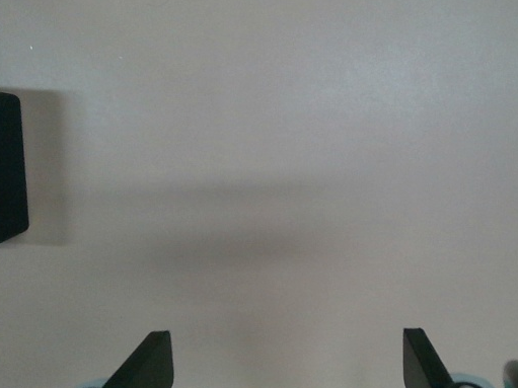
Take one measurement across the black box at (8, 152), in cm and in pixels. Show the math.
True size ≈ 21.5 cm
Opposite edges: (8, 94), (8, 238)
Size in pixels = 238 - 94 = 144 px
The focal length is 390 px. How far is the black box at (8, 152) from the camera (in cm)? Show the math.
Distance = focal length × true size / size in pixels = 390 × 21.5 / 144 = 58.2 cm
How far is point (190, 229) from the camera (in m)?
0.641
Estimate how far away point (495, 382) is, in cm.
67.2
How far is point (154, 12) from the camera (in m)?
0.586
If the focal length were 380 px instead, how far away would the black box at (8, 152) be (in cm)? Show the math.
Distance = focal length × true size / size in pixels = 380 × 21.5 / 144 = 56.7 cm
